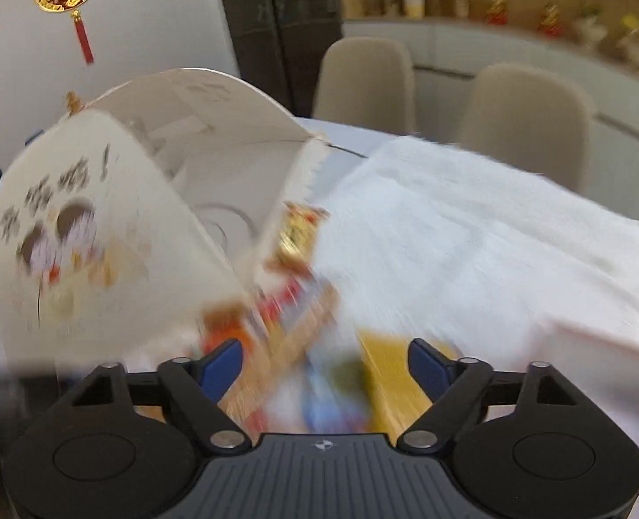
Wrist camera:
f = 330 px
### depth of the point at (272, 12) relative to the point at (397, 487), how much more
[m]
1.269

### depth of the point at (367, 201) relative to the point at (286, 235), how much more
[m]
0.062

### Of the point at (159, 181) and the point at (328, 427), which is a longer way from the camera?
point at (159, 181)

